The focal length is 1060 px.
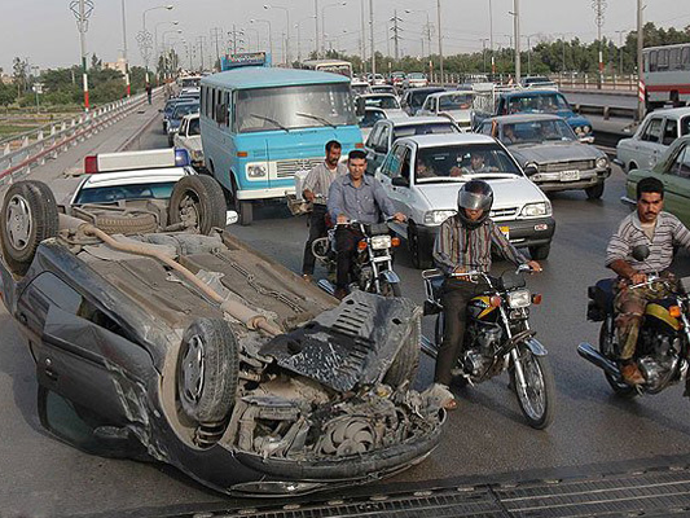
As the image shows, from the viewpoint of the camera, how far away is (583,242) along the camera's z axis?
590 inches

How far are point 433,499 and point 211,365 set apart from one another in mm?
1445

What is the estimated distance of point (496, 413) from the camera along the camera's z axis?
7425 millimetres

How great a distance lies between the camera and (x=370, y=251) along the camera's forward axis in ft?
32.4

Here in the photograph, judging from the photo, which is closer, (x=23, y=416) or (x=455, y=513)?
(x=455, y=513)

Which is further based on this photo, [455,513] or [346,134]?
[346,134]

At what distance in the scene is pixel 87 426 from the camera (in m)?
7.03

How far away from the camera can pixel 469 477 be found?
6.24 m

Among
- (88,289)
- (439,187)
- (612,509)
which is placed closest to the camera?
(612,509)

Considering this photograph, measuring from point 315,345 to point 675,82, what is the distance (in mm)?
40734

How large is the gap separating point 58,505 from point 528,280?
7.50 meters

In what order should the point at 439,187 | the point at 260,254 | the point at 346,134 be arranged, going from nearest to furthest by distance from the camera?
1. the point at 260,254
2. the point at 439,187
3. the point at 346,134

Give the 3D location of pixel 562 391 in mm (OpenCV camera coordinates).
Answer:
(1627, 992, 7897)

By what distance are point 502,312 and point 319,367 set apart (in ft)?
5.40

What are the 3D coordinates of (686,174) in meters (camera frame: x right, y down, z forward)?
(4.04, -1.00, 12.46)

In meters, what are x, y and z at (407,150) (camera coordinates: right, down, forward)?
(0.86, -1.50, 14.65)

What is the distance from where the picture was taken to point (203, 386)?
5661mm

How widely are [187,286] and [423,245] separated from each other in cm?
633

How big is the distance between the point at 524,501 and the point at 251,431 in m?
1.55

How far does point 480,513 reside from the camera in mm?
5677

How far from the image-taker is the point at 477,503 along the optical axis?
5.82m

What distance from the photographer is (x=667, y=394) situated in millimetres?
7675

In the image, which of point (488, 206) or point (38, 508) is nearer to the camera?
point (38, 508)
